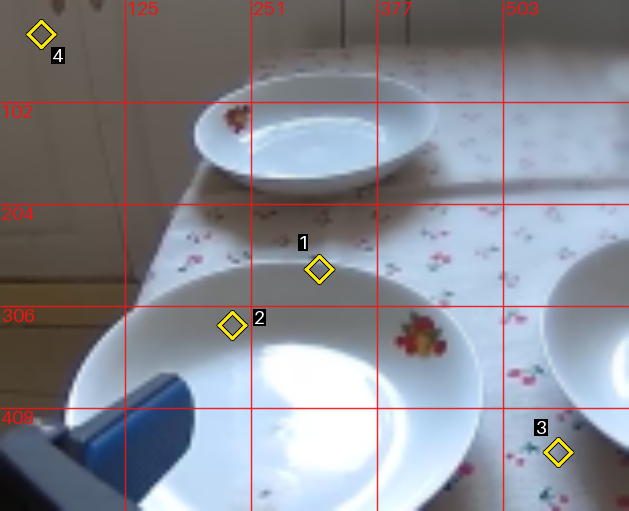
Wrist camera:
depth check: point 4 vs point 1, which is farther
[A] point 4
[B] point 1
[A]
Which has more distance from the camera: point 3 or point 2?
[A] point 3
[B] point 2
[B]
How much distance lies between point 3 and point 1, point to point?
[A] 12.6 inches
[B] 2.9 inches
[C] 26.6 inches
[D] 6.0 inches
[D]
